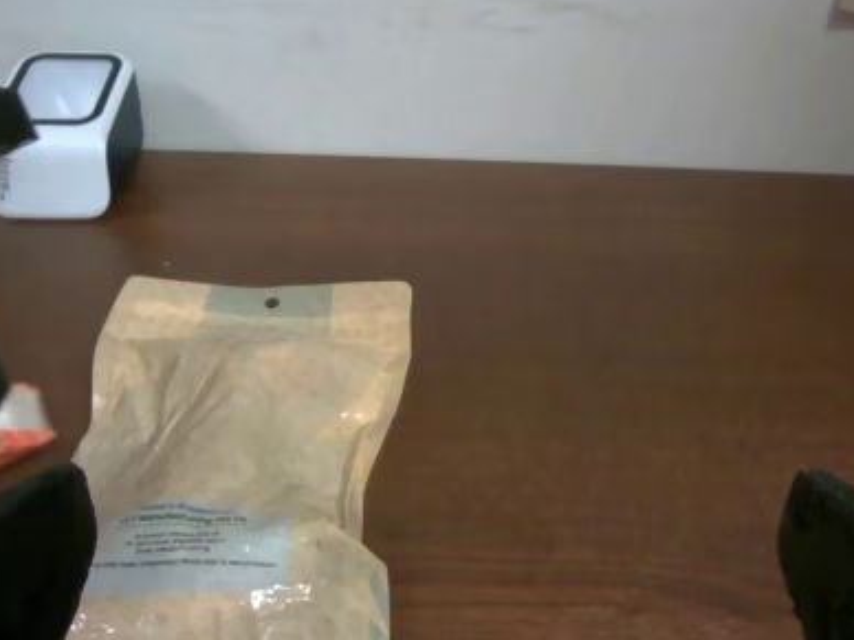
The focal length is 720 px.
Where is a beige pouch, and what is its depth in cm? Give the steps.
Pixel: (247, 374)
Opposite edges: (75, 457), (370, 464)
Size in pixels = sqrt((370 - 75)^2 + (464 - 457)^2) = 295 px
Real size ≈ 12.8 cm
Distance from the camera = focal length * real size / size in pixels = 720 * 12.8 / 295 = 31.2 cm
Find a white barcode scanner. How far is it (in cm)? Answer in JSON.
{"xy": [51, 181], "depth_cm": 49.4}
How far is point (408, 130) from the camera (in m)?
0.63
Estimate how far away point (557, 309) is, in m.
0.43
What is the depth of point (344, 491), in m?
0.29
